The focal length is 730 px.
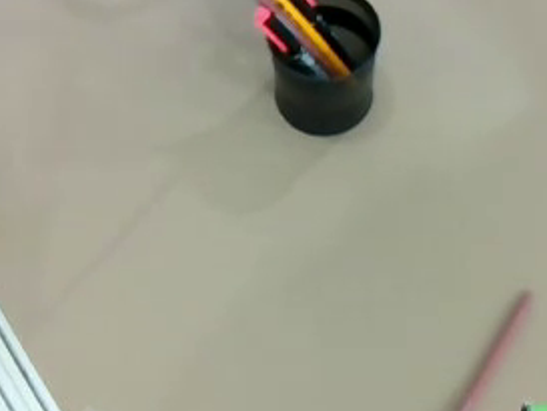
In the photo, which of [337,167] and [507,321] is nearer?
[507,321]

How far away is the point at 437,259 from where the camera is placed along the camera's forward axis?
554mm

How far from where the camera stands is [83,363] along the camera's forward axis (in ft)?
1.796

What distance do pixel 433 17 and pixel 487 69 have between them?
0.069 metres

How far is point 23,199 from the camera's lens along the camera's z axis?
59.4 cm

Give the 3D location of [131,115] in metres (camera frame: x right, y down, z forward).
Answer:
(-0.122, -0.077, 0.612)

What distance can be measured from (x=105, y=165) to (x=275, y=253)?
163mm

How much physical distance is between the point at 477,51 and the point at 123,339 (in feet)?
1.261

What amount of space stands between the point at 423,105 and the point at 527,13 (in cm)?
14.1

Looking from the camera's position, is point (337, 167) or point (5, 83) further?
point (5, 83)

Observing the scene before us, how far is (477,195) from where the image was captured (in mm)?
568

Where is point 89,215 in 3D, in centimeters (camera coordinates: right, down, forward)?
(-15.2, 0.8, 58.6)

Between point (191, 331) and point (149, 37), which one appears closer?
point (191, 331)

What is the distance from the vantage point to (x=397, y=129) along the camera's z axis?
0.591 meters

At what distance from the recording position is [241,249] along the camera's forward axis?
1.864 ft

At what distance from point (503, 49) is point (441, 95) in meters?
0.076

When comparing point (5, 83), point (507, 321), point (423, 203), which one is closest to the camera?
point (507, 321)

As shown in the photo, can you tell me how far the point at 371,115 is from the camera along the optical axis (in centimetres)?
59.7

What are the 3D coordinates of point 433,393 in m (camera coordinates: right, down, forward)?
(0.119, 0.141, 0.522)

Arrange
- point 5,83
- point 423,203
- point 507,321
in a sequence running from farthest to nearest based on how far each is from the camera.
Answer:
point 5,83, point 423,203, point 507,321

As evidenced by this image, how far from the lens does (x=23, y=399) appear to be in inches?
26.66

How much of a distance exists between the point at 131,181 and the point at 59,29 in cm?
17.5

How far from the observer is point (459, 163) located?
57.8cm
